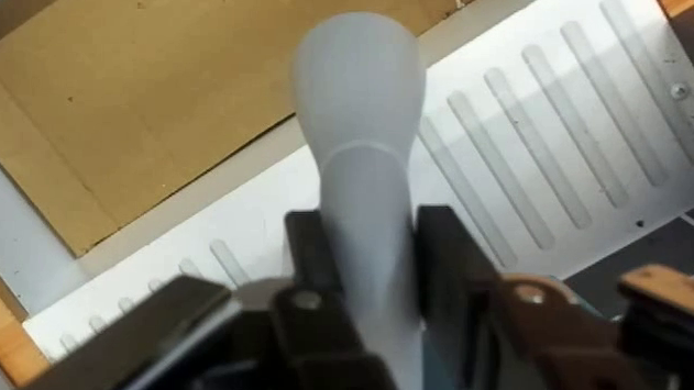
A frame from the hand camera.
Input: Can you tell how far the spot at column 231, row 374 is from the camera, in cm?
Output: approx. 11.7 cm
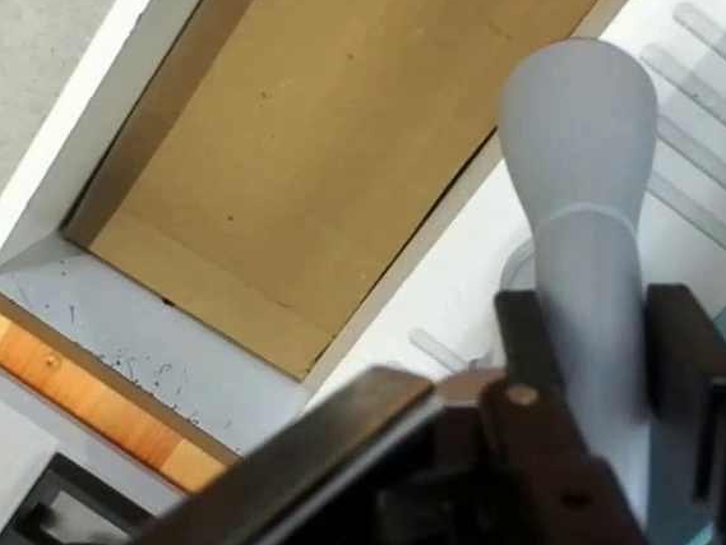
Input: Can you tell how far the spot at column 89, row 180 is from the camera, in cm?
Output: approx. 48.8 cm
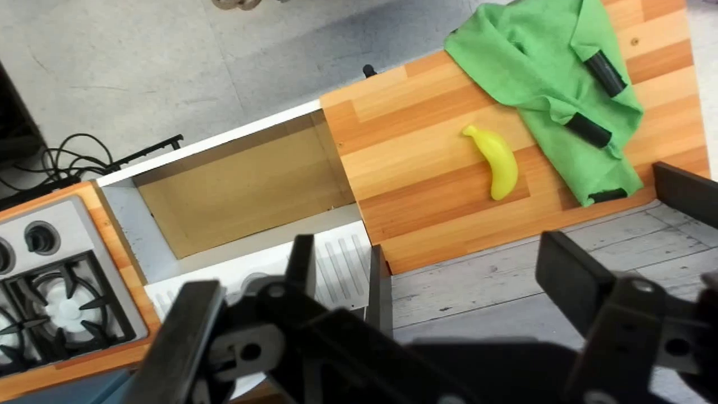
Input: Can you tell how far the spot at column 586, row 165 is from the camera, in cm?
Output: approx. 45.0 cm
